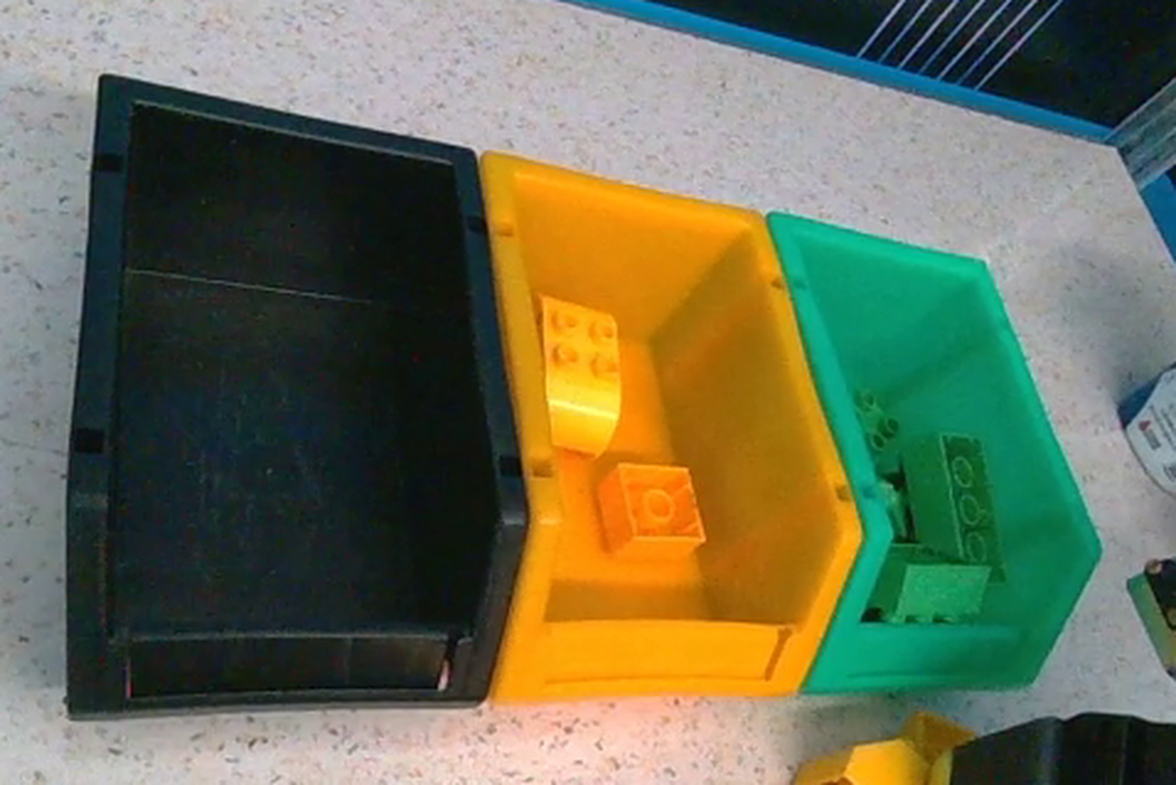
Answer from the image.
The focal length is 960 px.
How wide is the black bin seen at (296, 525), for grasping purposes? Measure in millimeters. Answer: 118 mm
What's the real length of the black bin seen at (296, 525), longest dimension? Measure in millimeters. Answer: 182 mm
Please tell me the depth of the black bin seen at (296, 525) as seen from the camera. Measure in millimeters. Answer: 328 mm
